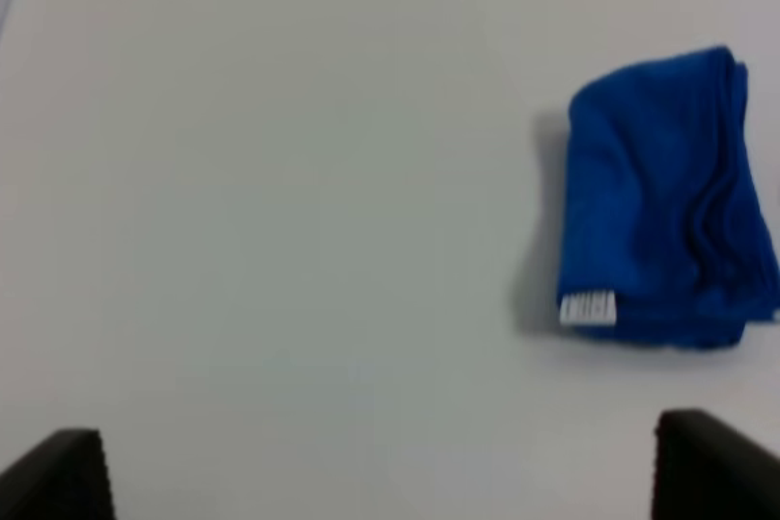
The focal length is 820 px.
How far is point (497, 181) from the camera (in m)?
0.46
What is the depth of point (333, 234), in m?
0.46
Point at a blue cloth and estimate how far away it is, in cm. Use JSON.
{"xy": [663, 205], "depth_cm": 38.9}
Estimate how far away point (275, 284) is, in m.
0.45
